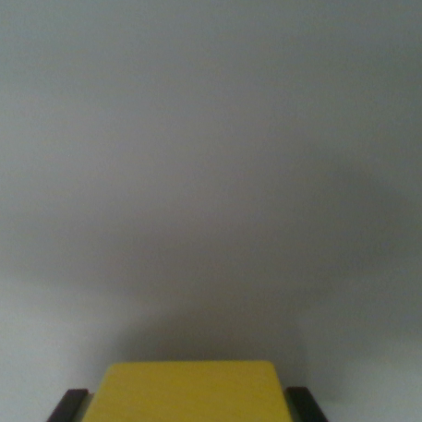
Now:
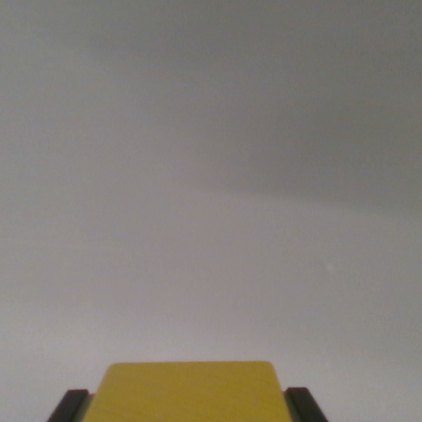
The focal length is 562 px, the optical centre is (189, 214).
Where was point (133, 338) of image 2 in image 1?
[48, 377]
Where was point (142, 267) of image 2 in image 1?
[65, 236]
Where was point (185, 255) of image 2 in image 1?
[149, 213]
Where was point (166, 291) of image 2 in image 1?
[113, 284]
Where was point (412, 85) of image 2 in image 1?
out of view
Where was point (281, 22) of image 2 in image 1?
out of view
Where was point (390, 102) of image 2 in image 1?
out of view
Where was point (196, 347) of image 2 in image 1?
hidden
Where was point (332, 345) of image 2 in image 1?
out of view
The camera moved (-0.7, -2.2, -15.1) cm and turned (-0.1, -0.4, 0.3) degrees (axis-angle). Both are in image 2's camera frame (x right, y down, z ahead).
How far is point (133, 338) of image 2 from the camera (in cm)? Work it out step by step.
Match in image 1: (48, 377)
Lens distortion: small
Corrected for the turn = (48, 377) rotated by (0.1, 0.4, -0.3) degrees = (53, 376)
Shift in x = 53 - 133 = -80 px
Pixels from centre = 53 - 189 = -136 px
Depth = (focal length * move right - pixels from centre * move ahead) / shift = (562 * (-0.7) - (-136) * (-15.1)) / (-80) = (-393.4 - 2053.6) / (-80) = -2447 / (-80) = 30.6 cm
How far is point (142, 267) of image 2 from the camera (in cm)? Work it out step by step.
Match in image 1: (65, 236)
Lens distortion: small
Corrected for the turn = (65, 236) rotated by (0.1, 0.4, -0.3) degrees = (69, 236)
Shift in x = 69 - 142 = -73 px
Pixels from centre = 69 - 189 = -120 px
Depth = (focal length * move right - pixels from centre * move ahead) / shift = (562 * (-0.7) - (-120) * (-15.1)) / (-73) = (-393.4 - 1812) / (-73) = -2205.4 / (-73) = 30.2 cm
